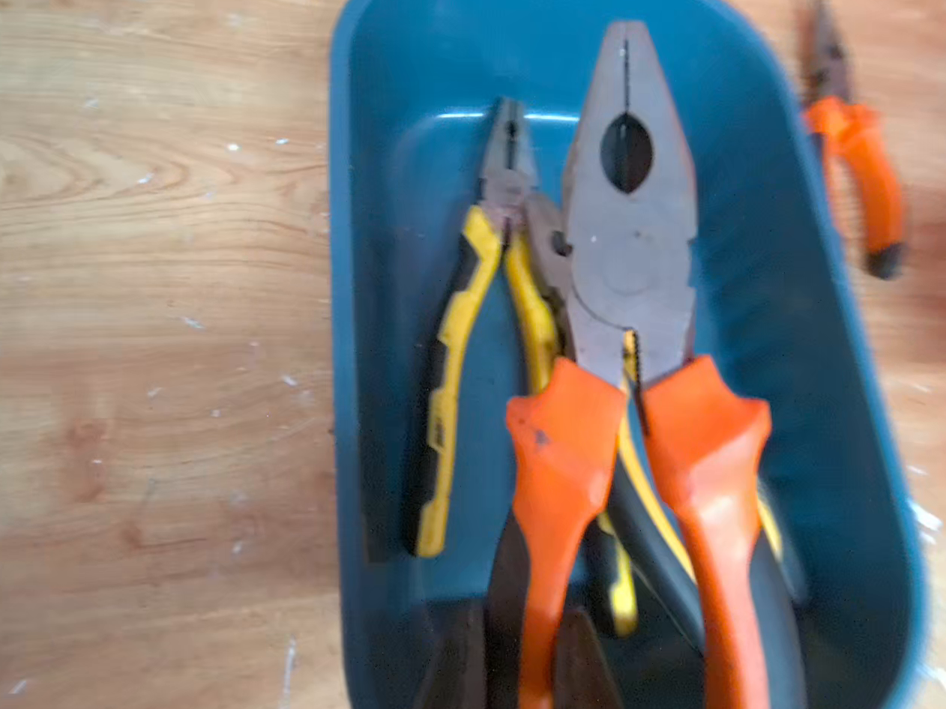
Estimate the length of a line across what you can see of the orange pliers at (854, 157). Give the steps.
True size ~ 15.1 cm
Edges: (808, 15), (893, 277)
Size in the image = sqrt((893 - 808)**2 + (277 - 15)**2) = 275 px
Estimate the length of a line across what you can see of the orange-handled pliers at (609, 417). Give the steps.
True size ~ 4.5 cm
Edges: (507, 418), (769, 417)
Size in the image = sqrt((769 - 507)**2 + (418 - 417)**2) = 262 px
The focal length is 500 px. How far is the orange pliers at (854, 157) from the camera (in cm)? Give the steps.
Distance from the camera = focal length * true size / size in the image = 500 * 15.1 / 275 = 27.5 cm
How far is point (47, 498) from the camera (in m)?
0.161
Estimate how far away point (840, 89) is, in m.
0.267
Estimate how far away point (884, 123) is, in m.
0.289
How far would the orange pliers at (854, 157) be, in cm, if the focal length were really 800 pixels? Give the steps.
Distance from the camera = focal length * true size / size in the image = 800 * 15.1 / 275 = 43.9 cm
